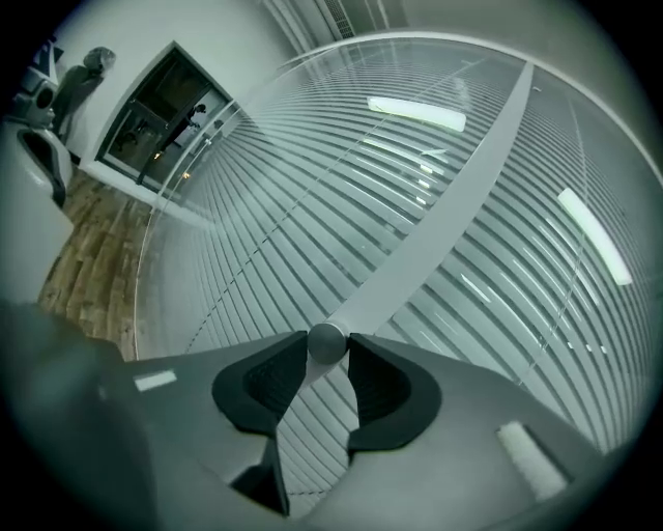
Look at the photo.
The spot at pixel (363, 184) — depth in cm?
~18.4 cm
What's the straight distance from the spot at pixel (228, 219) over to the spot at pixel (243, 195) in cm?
~6.1 cm
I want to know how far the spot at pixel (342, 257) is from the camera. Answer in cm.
~16.9 cm
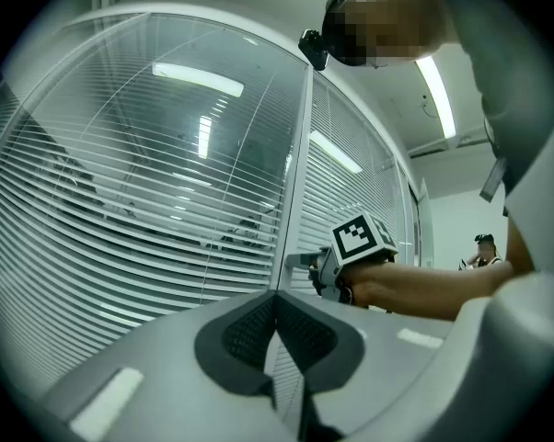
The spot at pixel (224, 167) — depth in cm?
~30.6 cm
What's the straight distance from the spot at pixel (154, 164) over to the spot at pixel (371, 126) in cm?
~121.1 cm
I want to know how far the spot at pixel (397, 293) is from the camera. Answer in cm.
~11.9 cm
